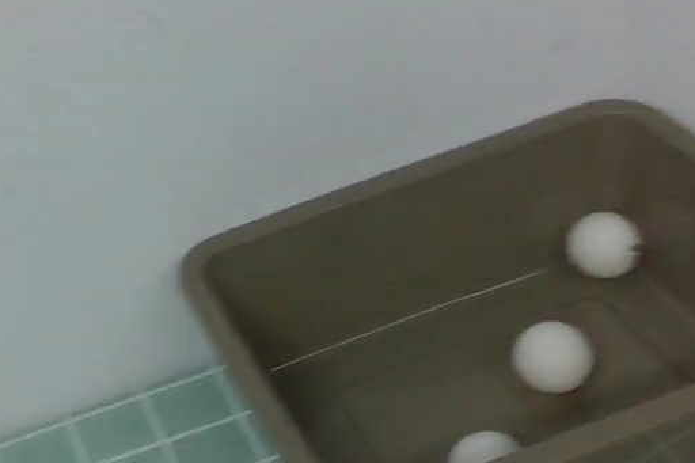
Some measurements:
[request] Which of the two, the box at (669, 456) or one of the balls, is longer in real life?
[reply] box
[request] Say whether the balls appears up or down from the box at (669, 456) in the image.
[reply] up
[request] Which horizontal direction in the frame leads the box at (669, 456) to the balls?
[reply] left
